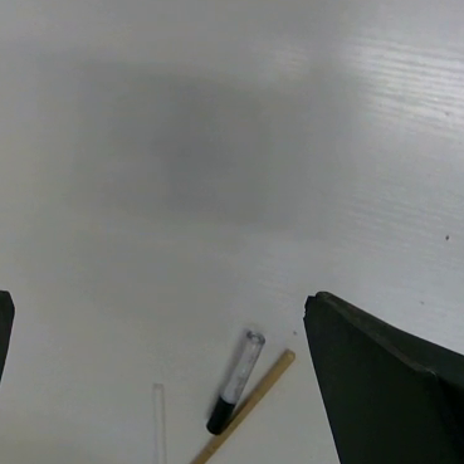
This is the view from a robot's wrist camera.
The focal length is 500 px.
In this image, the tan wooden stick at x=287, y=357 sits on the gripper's right.
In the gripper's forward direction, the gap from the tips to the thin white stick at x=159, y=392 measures 77 mm.
